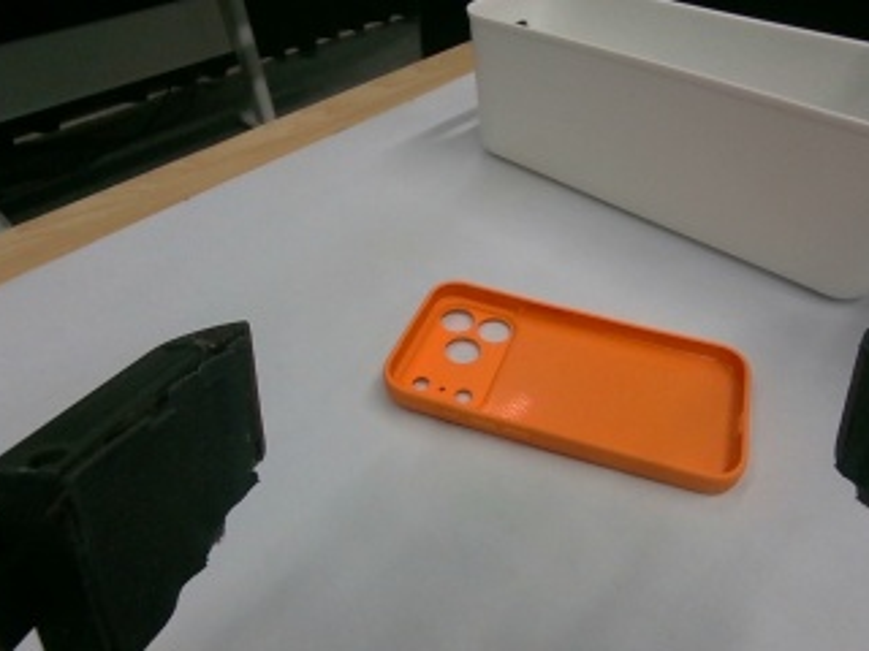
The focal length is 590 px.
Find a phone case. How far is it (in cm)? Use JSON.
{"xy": [571, 383], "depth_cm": 26.5}
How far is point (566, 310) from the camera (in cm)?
28.5
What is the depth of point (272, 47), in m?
2.167
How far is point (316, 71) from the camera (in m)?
2.148
